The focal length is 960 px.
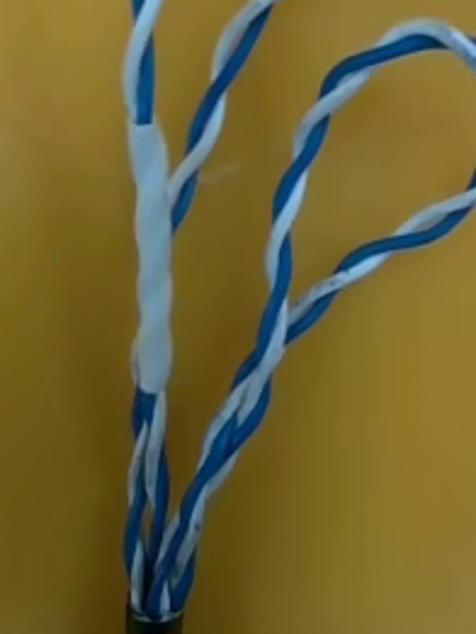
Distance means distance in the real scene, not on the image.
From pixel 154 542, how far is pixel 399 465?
0.023 m

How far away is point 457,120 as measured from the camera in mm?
76

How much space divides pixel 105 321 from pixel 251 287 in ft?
0.042

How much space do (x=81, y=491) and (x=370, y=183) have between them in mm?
38

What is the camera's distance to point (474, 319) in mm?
83

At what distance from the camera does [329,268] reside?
81 millimetres

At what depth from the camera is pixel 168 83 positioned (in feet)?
0.240

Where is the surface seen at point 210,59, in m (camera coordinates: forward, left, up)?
(0.073, 0.002, 0.020)

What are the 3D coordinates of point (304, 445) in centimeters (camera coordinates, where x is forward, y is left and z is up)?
(8.8, -0.6, -1.1)

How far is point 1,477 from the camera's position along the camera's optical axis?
88 mm

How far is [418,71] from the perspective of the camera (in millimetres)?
74

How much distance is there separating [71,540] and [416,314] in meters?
0.038

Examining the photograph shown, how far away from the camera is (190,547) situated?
0.291 ft

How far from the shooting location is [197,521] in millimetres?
87

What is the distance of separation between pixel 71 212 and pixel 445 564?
49mm

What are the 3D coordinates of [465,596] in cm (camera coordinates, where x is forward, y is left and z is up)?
(9.6, -2.2, -2.7)

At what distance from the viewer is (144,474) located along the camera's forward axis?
86 millimetres

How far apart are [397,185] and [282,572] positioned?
0.039 meters
